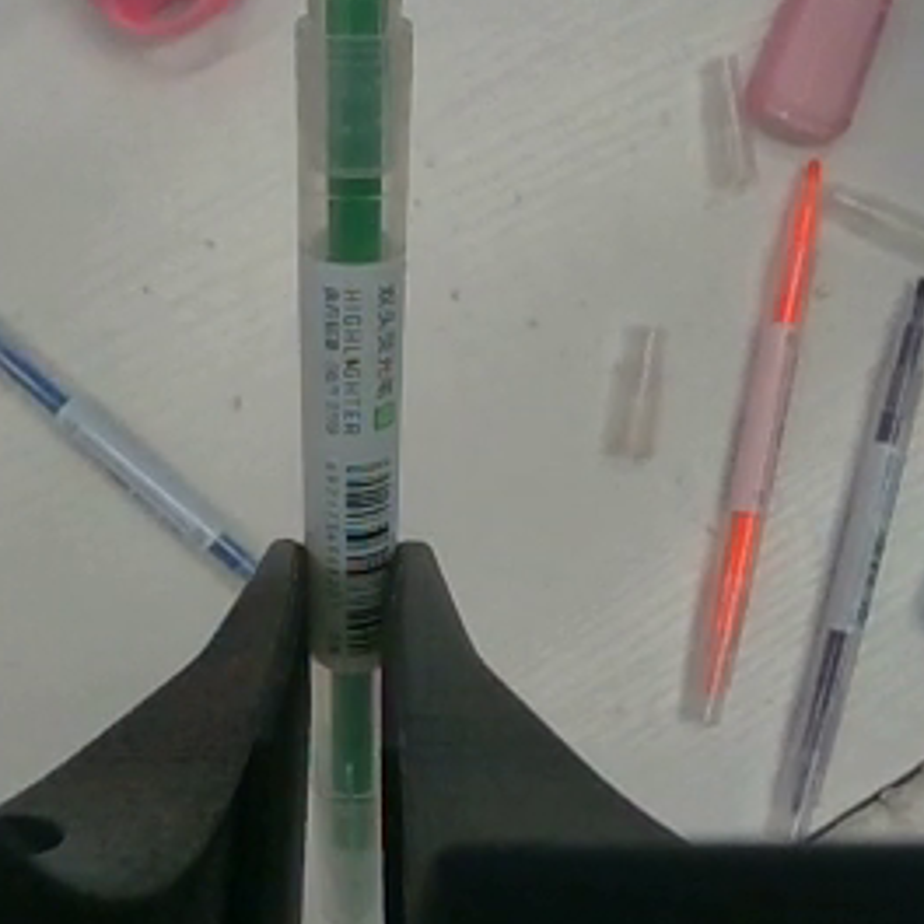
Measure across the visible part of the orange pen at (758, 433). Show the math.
Real size ~ 14.3 cm
Edge pixels: (702, 717), (813, 161)
Size in pixels = sqrt((813 - 702)**2 + (717 - 161)**2) = 567 px
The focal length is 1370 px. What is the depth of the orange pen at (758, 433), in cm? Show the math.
Distance from the camera = focal length * real size / size in pixels = 1370 * 14.3 / 567 = 34.6 cm
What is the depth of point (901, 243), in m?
0.35
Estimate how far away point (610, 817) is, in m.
0.08
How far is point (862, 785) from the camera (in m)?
0.34
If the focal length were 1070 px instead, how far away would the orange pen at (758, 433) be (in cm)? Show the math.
Distance from the camera = focal length * real size / size in pixels = 1070 * 14.3 / 567 = 27.0 cm
